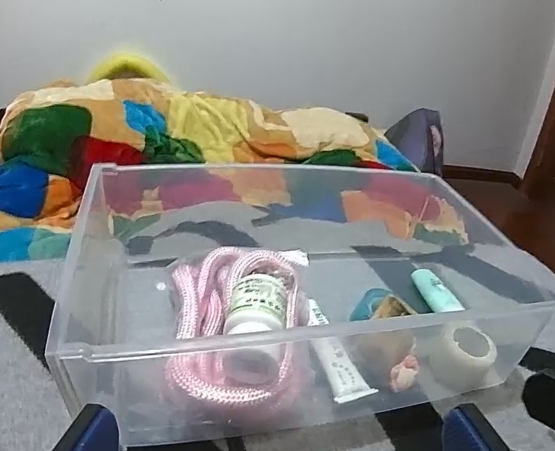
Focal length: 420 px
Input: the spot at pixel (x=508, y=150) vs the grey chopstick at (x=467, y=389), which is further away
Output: Not in this picture
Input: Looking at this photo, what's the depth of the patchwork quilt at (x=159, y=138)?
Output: 762 millimetres
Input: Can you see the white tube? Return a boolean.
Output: True
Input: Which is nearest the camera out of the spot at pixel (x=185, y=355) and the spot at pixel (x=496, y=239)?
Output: The spot at pixel (x=185, y=355)
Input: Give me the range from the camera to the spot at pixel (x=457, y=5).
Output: 1683 millimetres
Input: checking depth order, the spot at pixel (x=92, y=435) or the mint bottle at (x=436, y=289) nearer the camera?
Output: The spot at pixel (x=92, y=435)
